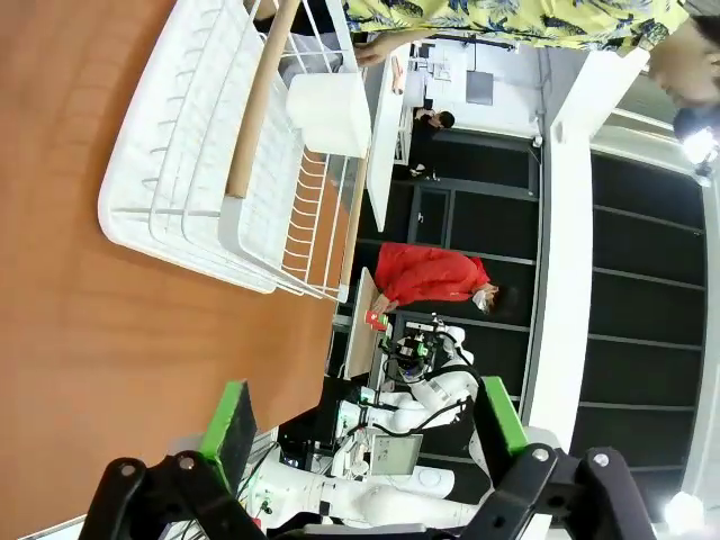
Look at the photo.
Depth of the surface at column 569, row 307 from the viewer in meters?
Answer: The depth is 4.20 meters.
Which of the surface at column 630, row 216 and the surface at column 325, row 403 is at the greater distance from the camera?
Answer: The surface at column 630, row 216, by depth.
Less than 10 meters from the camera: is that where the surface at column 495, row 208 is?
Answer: Yes.
